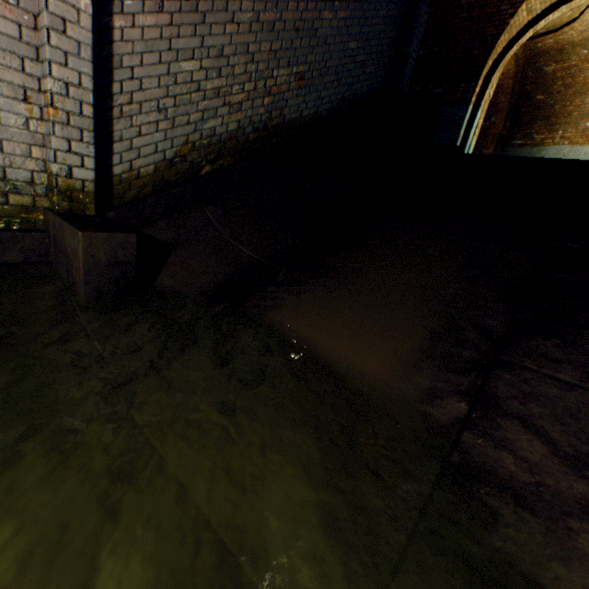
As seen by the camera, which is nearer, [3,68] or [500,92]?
[3,68]

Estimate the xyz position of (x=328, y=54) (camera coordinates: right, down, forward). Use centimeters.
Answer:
(46, -328, 403)

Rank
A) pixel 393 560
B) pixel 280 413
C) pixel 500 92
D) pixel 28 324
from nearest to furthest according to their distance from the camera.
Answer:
1. pixel 393 560
2. pixel 280 413
3. pixel 28 324
4. pixel 500 92

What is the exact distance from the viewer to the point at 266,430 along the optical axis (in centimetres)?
153

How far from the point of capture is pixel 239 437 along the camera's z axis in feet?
4.97

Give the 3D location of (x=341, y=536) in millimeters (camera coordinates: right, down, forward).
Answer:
(185, 944, 1151)

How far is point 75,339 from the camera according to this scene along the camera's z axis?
201 centimetres

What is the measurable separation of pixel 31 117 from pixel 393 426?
319cm

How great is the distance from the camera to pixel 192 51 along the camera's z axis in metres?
2.80

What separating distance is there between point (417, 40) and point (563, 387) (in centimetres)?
618

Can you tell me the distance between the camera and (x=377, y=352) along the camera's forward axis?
1828mm

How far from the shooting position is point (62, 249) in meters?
2.17

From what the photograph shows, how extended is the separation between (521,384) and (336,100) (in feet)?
15.0

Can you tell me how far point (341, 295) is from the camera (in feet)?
7.58

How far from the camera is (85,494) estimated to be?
125cm

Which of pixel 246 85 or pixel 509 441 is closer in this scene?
pixel 509 441

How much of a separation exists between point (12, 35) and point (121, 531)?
3.03 m

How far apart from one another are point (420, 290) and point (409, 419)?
1.08m

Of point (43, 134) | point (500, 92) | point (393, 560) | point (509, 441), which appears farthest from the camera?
point (500, 92)

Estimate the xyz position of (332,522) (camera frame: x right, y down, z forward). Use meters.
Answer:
(0.15, 0.92, 1.19)

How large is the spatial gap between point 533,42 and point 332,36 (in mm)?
9758

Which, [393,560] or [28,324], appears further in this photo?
[28,324]

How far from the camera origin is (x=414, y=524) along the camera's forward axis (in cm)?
115
